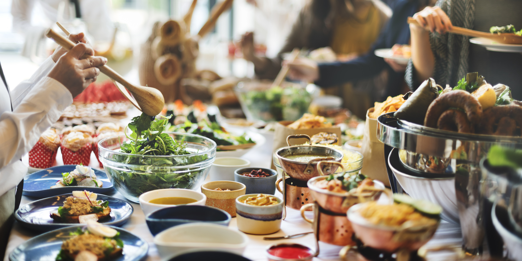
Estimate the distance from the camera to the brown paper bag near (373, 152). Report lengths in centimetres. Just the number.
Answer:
102.0
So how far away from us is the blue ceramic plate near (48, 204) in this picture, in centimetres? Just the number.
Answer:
88.7
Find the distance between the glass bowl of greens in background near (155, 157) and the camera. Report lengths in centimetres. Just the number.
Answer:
91.4
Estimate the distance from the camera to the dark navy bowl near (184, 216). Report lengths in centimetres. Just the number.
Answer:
78.9
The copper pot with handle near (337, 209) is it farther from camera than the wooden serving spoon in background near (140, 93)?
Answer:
no
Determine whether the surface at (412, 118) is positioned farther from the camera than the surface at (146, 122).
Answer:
no
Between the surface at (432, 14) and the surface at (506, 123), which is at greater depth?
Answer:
surface at (432, 14)
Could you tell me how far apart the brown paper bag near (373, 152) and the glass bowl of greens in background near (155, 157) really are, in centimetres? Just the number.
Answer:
45.9
